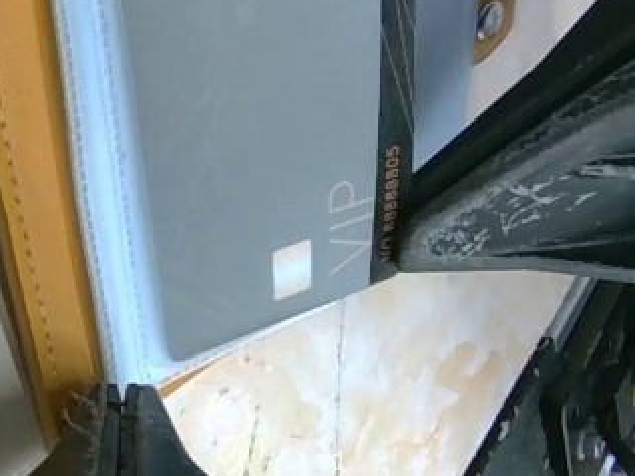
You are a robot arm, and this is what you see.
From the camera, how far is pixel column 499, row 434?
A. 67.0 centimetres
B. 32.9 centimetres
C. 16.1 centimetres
B
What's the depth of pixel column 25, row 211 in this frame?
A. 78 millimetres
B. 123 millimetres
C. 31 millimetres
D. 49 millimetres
B
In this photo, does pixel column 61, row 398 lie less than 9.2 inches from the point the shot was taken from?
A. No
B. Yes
B
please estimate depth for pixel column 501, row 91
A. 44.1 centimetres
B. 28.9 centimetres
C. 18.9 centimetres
B
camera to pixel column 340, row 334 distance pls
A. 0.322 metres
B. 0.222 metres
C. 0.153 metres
B
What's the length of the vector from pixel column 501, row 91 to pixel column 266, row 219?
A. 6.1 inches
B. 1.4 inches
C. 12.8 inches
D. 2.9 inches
A
